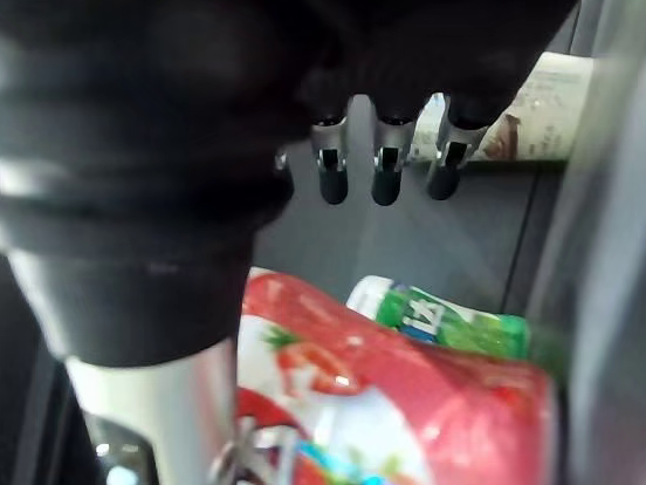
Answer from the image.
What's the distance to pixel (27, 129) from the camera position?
It's roughly 4.4 cm from the lens.
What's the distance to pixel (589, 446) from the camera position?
It's roughly 8.0 cm from the lens.
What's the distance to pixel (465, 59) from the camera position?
It's roughly 6.9 cm from the lens.
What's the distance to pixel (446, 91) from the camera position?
It's roughly 7.8 cm from the lens.
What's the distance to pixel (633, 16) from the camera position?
It's roughly 13.7 cm from the lens.
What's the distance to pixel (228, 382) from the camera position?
It's roughly 7.7 cm from the lens.
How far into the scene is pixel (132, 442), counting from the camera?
It's roughly 7.2 cm from the lens.
